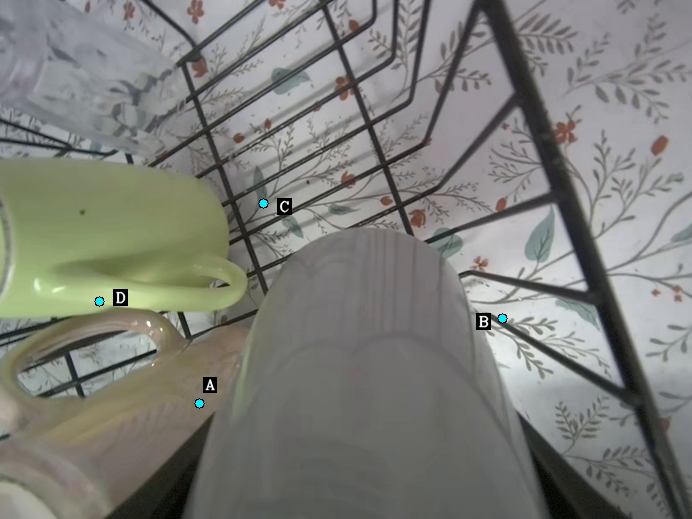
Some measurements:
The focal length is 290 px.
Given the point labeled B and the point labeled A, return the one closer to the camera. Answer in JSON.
{"value": "point labeled A"}
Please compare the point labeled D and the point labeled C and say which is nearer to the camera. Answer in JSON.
{"value": "point labeled D"}
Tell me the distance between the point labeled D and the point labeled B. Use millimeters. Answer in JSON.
{"value_mm": 214}
